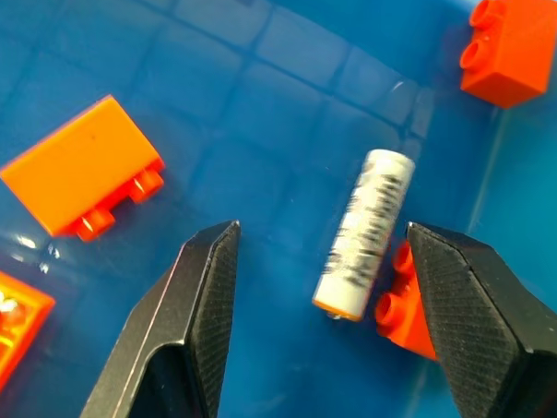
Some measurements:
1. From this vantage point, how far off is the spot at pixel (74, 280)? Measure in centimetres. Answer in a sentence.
The estimated depth of the spot at pixel (74, 280) from the camera is 10.3 cm.
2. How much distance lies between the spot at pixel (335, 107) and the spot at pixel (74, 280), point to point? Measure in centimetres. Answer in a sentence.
The estimated distance from the spot at pixel (74, 280) to the spot at pixel (335, 107) is 10.1 cm.
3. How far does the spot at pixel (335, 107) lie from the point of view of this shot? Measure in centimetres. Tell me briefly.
The spot at pixel (335, 107) sits 13.0 cm from the camera.
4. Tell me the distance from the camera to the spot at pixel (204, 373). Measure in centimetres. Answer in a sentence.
From where the picture was taken, the spot at pixel (204, 373) is about 6.4 cm away.
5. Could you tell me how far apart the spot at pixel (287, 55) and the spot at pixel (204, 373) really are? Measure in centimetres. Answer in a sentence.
Measured in 3D, the distance from the spot at pixel (287, 55) to the spot at pixel (204, 373) is 10.6 cm.
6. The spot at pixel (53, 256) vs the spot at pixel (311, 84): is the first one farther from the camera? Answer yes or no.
no
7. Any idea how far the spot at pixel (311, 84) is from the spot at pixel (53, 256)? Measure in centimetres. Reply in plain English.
Straight-line distance, the spot at pixel (311, 84) to the spot at pixel (53, 256): 9.9 cm.
